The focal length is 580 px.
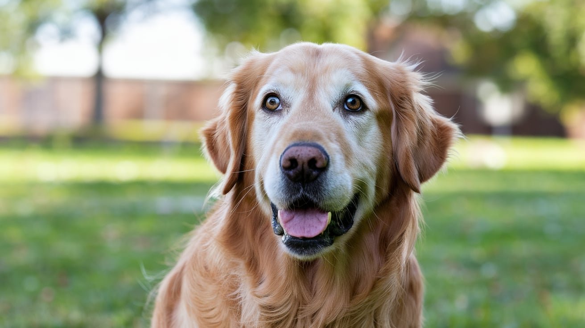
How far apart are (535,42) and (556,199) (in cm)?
1881

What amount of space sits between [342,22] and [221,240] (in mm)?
16744

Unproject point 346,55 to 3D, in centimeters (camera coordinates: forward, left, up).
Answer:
(330, -30, 62)

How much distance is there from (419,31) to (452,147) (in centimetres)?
2797

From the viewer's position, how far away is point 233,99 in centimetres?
353

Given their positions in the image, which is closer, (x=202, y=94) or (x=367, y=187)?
(x=367, y=187)

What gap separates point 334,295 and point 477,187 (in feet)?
34.1

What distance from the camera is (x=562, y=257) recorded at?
6547 millimetres

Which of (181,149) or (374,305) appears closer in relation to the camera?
(374,305)

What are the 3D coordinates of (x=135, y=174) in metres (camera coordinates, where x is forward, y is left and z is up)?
(13.83, 3.71, -0.24)

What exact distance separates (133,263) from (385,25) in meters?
21.4

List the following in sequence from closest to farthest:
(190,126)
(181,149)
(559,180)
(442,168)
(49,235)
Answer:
(442,168) < (49,235) < (559,180) < (181,149) < (190,126)

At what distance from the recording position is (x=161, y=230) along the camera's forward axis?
25.0ft

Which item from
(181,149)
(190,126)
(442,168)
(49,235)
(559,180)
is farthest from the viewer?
(190,126)

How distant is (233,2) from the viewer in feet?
63.5

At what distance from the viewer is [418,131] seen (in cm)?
336

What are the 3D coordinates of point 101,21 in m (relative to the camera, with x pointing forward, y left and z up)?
(25.34, 8.28, 6.21)

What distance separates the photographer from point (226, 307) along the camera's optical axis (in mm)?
3135

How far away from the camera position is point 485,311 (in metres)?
4.62

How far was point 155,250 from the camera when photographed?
6.67 m

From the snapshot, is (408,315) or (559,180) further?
(559,180)

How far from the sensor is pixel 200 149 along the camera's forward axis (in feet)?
12.7

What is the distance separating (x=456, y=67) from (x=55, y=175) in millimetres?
34580
